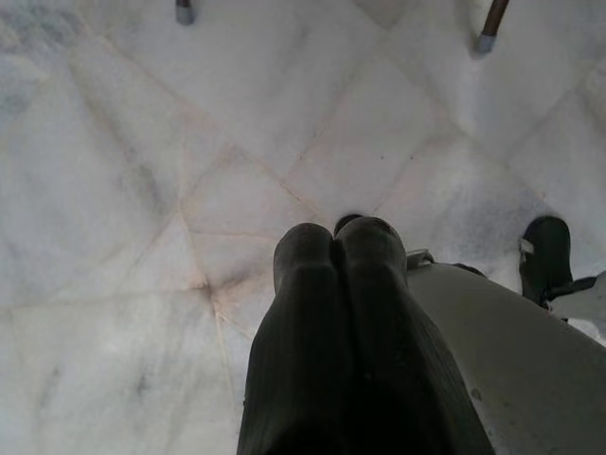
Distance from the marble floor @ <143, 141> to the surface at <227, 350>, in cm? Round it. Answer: about 37 cm
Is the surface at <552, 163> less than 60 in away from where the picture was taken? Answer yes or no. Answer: yes
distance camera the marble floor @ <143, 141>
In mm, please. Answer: about 622 mm
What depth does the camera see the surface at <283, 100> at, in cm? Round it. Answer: about 61 cm
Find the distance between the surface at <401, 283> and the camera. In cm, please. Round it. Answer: about 7 cm
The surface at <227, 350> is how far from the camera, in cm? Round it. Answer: about 65 cm
